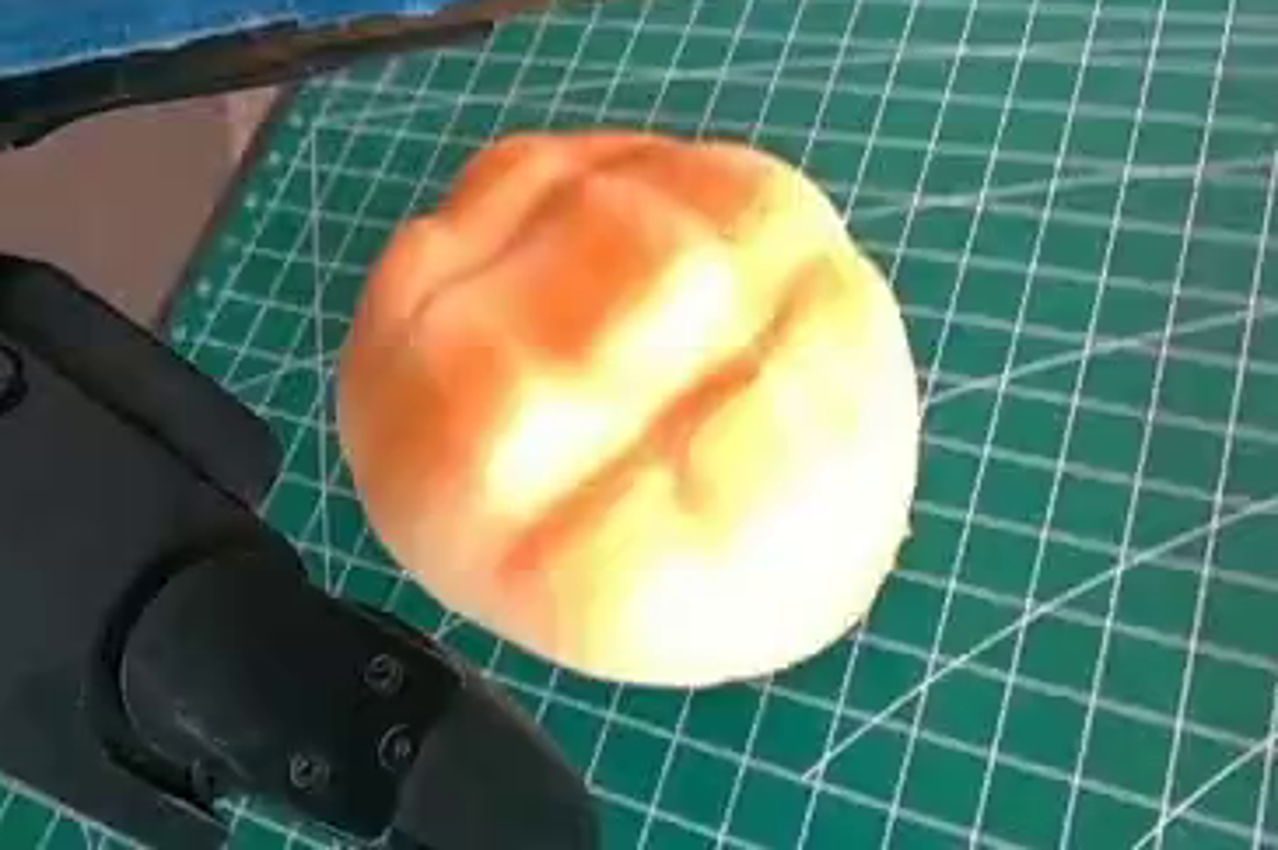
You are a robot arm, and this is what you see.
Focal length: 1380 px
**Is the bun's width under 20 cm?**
Yes

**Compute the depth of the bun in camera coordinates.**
Roughly 15.9 cm from the viewpoint.

